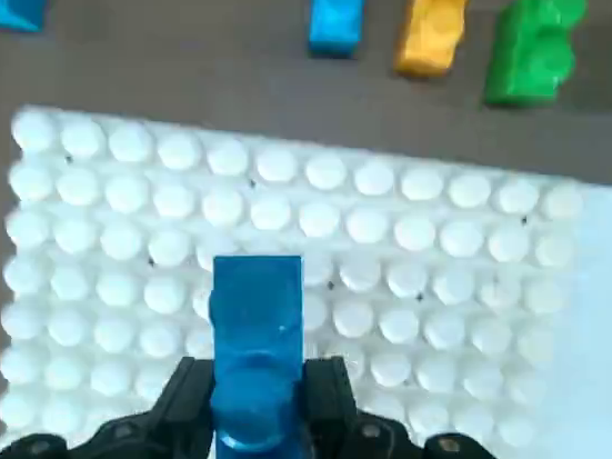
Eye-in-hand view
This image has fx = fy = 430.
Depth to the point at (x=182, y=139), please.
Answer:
10.7 inches
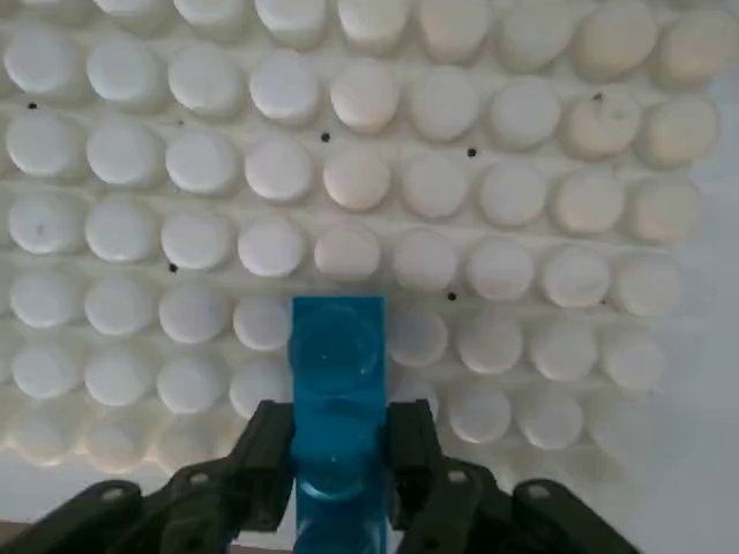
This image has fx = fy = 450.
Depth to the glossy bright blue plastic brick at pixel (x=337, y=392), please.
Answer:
5.0 inches
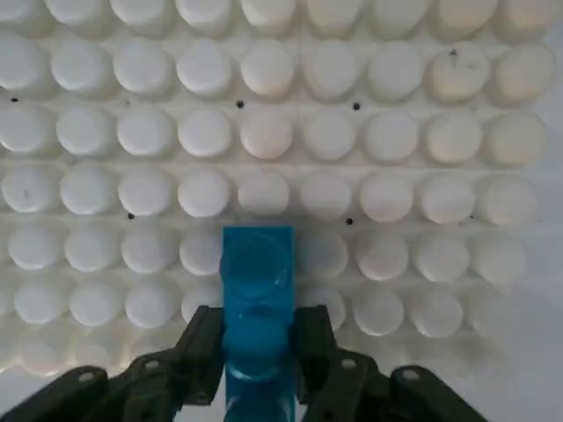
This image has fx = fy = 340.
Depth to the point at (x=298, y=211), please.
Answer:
7.1 inches
